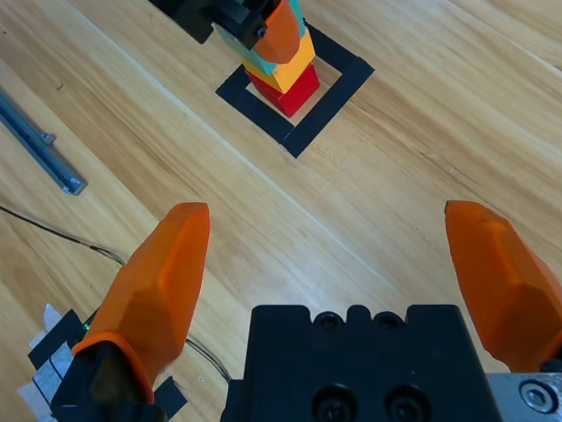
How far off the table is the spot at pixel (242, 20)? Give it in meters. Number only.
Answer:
0.173
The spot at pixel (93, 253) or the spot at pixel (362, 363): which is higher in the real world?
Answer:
spot at pixel (362, 363)
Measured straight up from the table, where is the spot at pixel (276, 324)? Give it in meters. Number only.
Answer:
0.247
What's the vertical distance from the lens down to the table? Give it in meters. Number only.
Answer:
0.328
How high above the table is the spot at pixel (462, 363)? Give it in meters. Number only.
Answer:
0.248
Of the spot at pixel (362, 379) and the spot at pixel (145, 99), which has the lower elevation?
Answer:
spot at pixel (145, 99)
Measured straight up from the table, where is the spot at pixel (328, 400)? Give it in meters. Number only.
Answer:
0.255
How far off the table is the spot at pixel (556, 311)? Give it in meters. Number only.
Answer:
0.226
